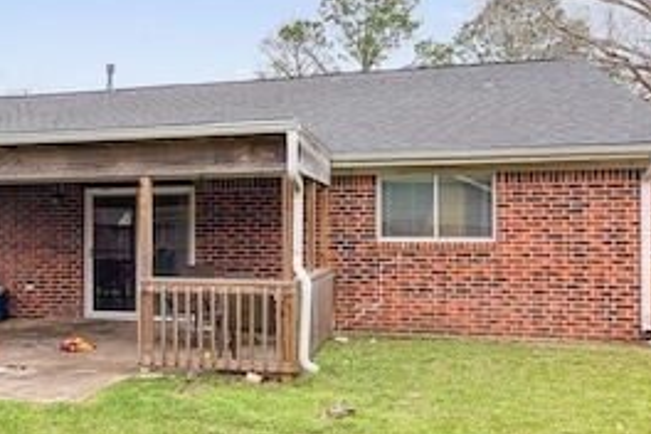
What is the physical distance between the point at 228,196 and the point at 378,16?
19.9 meters

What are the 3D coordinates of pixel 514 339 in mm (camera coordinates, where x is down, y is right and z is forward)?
(1517, 2241, 10198)

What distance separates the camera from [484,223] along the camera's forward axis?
1041 cm

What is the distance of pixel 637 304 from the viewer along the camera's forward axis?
10.2 m

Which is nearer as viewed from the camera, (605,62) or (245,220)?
(245,220)

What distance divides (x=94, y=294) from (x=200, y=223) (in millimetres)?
2079

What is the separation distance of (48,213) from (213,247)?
108 inches

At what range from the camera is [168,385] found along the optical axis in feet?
22.6

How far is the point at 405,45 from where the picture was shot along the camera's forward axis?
96.9 ft

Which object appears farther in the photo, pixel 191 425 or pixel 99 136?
pixel 99 136

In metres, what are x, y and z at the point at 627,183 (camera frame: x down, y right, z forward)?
(-0.40, 3.52, 10.17)

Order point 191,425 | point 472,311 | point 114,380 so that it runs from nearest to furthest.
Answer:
1. point 191,425
2. point 114,380
3. point 472,311

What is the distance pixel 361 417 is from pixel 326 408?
1.18ft

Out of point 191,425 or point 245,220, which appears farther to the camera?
point 245,220

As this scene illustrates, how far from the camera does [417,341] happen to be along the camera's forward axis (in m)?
9.82

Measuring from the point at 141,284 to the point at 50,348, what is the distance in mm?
2092

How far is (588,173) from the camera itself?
1025cm

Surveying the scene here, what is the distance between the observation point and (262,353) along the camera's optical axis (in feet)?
24.7

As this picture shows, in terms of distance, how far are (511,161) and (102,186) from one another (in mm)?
5659

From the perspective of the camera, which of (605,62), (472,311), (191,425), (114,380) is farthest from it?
(605,62)

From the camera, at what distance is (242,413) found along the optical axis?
602cm

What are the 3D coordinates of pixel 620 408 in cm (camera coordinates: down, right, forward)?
(152, 226, 670)

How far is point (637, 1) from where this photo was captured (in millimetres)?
23118
